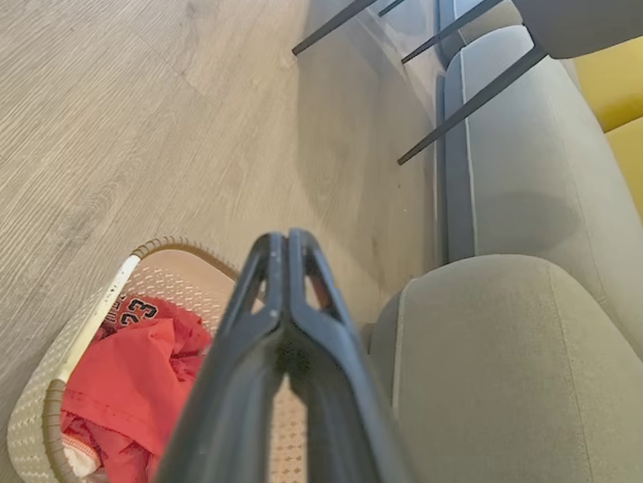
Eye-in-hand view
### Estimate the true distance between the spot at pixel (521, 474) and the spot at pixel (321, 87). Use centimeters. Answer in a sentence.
The segment joining the spot at pixel (521, 474) and the spot at pixel (321, 87) has a length of 83.1cm.

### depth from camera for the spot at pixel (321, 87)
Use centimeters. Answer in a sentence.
In this image, the depth of the spot at pixel (321, 87) is roughly 110.9cm.

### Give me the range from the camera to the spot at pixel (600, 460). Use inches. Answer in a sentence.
The spot at pixel (600, 460) has a depth from the camera of 22.0in.

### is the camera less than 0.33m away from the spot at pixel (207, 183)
Nope

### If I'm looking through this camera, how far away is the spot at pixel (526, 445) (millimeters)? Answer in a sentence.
Seen from the camera, the spot at pixel (526, 445) lies at a depth of 573mm.

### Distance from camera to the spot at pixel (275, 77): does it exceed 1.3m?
Nope

